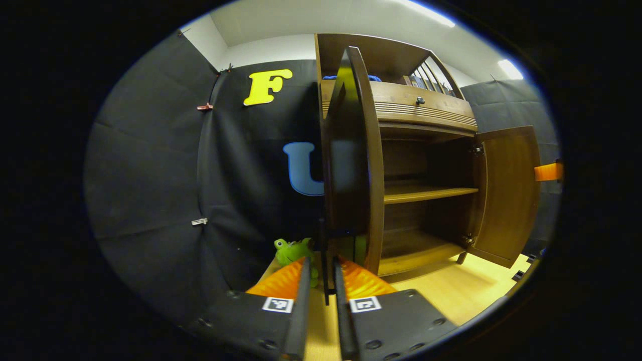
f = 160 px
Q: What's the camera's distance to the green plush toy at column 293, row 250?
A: ~0.487 m
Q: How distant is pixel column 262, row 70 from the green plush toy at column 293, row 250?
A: ~1.150 m
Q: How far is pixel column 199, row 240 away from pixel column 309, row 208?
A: ~0.649 m
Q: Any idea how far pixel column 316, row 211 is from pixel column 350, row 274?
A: ~0.741 m
